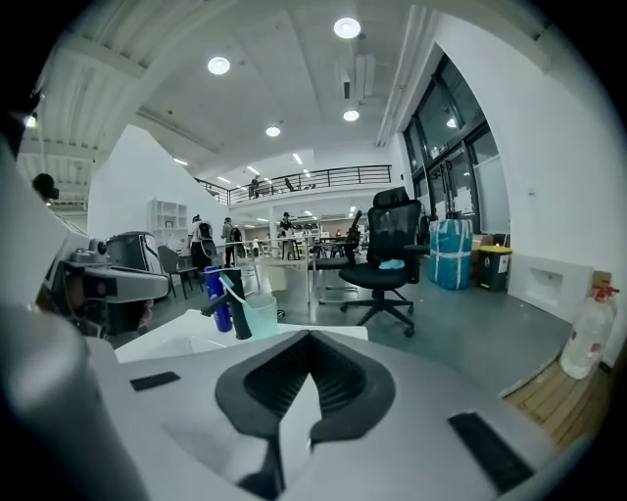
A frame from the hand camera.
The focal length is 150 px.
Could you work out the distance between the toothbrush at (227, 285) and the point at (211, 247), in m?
2.90

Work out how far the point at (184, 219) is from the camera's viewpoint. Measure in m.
2.73

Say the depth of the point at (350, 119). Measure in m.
3.79

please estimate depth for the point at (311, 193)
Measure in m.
5.11

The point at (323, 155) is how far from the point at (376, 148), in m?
2.12

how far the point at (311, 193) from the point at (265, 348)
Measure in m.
5.54

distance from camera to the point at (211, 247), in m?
2.53

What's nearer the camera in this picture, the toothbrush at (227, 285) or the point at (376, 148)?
toothbrush at (227, 285)

